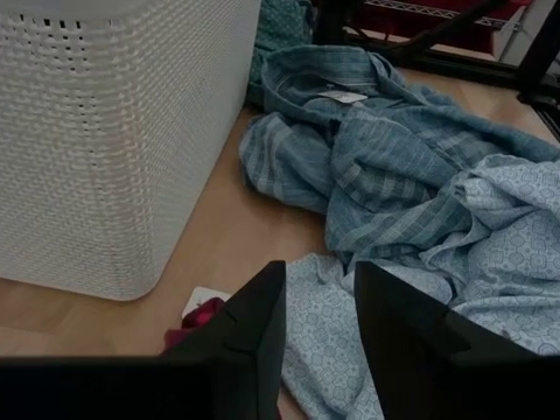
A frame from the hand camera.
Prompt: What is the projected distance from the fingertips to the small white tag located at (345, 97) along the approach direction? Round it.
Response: Around 12 in to go.

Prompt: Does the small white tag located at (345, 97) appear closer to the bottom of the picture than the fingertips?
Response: No.

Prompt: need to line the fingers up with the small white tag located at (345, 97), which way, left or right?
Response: From what I can see, right.

